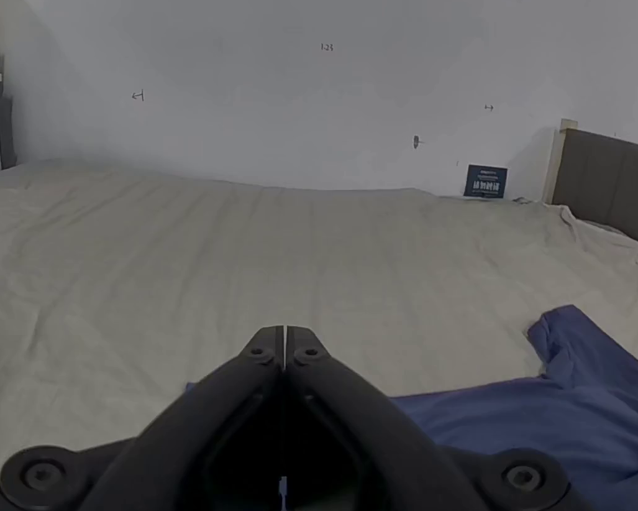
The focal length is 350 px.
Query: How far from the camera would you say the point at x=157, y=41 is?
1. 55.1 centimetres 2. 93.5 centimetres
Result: 2. 93.5 centimetres
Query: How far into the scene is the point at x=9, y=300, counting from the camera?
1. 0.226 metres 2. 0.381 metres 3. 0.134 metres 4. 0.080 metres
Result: 2. 0.381 metres
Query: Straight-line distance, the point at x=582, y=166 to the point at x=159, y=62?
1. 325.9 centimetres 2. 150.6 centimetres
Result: 2. 150.6 centimetres
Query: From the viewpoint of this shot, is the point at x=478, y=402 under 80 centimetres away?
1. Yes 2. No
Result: 1. Yes
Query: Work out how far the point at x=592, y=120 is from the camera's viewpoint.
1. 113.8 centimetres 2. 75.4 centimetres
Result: 1. 113.8 centimetres
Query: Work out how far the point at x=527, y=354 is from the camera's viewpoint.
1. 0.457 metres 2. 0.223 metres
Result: 1. 0.457 metres
